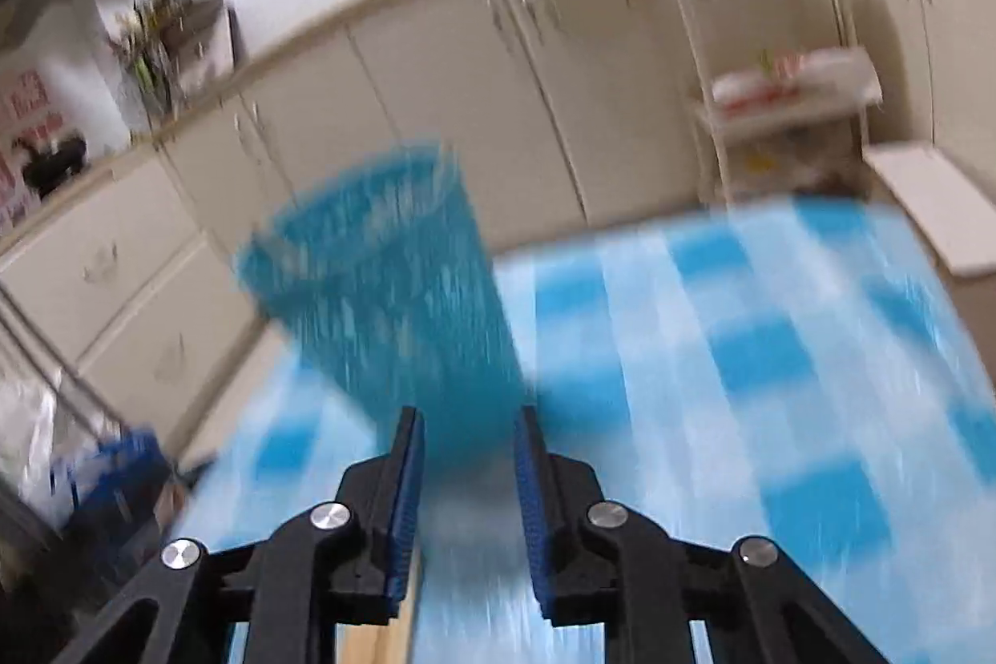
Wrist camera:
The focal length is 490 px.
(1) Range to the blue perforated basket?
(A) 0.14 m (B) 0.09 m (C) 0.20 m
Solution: (C) 0.20 m
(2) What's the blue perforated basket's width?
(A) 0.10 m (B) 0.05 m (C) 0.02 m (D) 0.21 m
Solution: (A) 0.10 m
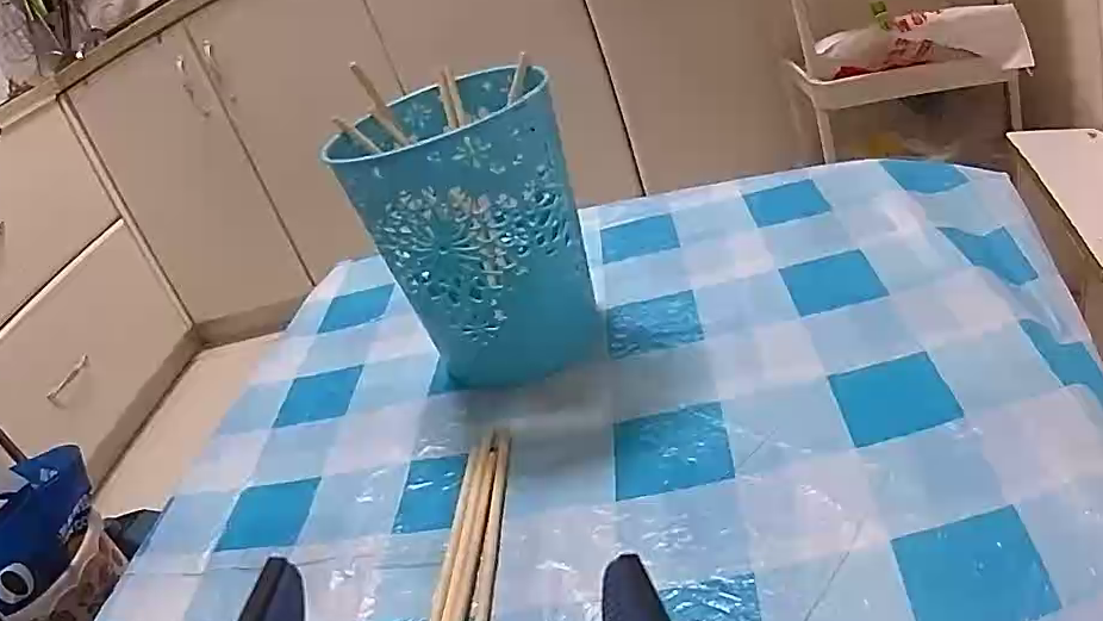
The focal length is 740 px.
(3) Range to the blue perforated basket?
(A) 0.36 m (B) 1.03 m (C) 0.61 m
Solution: (A) 0.36 m
